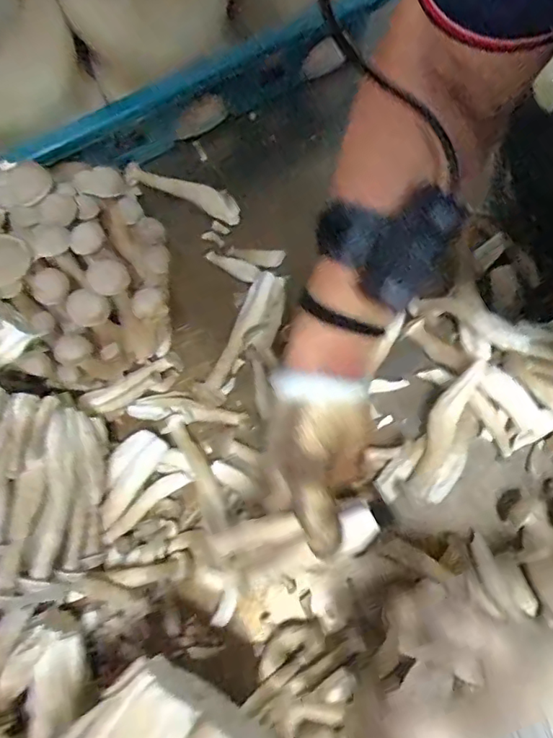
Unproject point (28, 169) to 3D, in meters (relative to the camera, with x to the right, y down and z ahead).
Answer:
(-0.166, -0.134, 0.372)

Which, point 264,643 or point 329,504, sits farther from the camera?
point 264,643

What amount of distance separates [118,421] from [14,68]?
265mm

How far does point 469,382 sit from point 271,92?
338 millimetres

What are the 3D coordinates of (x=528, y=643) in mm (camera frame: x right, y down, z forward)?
(118, 129, 235)

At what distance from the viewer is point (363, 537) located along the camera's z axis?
323 millimetres

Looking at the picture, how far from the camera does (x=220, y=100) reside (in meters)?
0.493

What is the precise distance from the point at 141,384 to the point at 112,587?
16.0 centimetres

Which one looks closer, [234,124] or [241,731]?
[241,731]

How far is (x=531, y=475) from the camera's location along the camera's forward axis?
0.425 m

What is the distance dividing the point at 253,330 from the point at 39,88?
0.792 ft

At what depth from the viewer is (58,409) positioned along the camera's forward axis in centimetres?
38.9

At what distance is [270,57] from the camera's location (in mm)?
485

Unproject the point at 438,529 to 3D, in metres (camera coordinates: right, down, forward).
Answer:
(0.132, 0.131, 0.419)

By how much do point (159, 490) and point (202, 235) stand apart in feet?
0.766

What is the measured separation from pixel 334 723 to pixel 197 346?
31.1 cm

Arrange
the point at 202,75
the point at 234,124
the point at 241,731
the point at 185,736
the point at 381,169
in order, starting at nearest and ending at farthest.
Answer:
the point at 185,736 < the point at 381,169 < the point at 241,731 < the point at 202,75 < the point at 234,124

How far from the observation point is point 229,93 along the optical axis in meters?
0.494

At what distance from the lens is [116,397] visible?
0.448 metres

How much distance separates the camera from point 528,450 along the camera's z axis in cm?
42.8

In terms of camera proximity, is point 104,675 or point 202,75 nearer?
point 104,675

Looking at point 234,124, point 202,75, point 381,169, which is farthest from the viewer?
point 234,124

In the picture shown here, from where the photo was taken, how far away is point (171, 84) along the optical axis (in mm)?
443
